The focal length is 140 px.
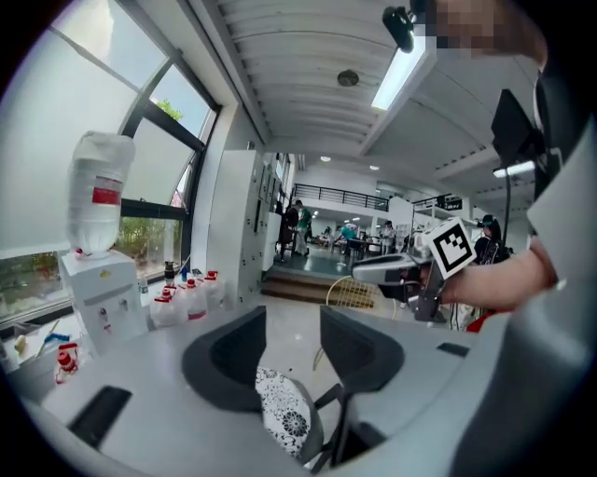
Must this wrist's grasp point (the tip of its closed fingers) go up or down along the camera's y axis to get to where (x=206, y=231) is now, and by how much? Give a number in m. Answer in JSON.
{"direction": "up", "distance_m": 0.131}

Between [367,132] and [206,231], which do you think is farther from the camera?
[367,132]

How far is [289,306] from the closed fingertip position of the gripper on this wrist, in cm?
190.4

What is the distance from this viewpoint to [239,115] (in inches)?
55.37

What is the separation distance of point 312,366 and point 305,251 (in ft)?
11.358

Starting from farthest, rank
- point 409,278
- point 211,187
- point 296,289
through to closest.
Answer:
point 296,289
point 211,187
point 409,278

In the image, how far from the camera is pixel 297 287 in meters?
2.261

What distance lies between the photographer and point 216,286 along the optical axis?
1.257 m

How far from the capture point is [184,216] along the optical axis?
1.309 m

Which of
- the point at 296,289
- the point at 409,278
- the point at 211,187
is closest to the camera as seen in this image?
the point at 409,278

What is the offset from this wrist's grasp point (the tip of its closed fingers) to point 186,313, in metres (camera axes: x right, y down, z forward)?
(-0.863, 0.527, 0.743)

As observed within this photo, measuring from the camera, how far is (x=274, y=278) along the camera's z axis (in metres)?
2.337

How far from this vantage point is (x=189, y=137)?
1064 millimetres

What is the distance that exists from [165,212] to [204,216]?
0.406 meters

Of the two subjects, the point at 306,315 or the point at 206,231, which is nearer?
the point at 206,231

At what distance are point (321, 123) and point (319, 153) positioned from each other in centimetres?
56.3

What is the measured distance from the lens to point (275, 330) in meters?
1.288

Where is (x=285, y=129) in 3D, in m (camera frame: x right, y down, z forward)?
(-0.194, -1.967, 2.178)

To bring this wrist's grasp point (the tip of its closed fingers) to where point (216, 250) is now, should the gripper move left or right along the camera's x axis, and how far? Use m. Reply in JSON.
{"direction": "left", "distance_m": 0.852}

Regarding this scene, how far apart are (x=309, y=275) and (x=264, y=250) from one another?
0.996m

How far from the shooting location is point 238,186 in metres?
1.335

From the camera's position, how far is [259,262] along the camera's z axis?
204.5 centimetres

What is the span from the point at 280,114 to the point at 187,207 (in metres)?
1.928

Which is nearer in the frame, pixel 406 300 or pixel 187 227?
pixel 406 300

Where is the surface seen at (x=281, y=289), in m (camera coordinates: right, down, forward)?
(-0.240, 0.788, 2.116)

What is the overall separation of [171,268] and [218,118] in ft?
5.896

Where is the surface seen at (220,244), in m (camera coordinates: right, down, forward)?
(-0.794, 0.061, 1.374)
